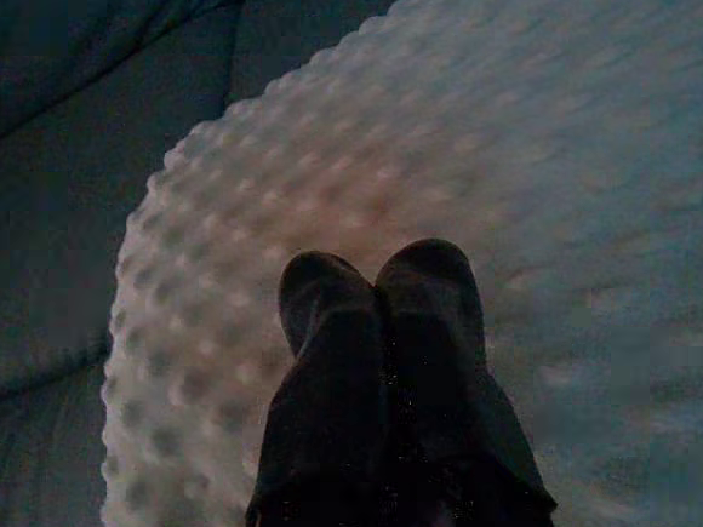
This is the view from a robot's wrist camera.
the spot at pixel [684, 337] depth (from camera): 3.3 inches
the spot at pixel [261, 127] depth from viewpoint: 7.0 inches
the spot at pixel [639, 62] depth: 4.8 inches
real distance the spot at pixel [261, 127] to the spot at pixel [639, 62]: 4.6 inches
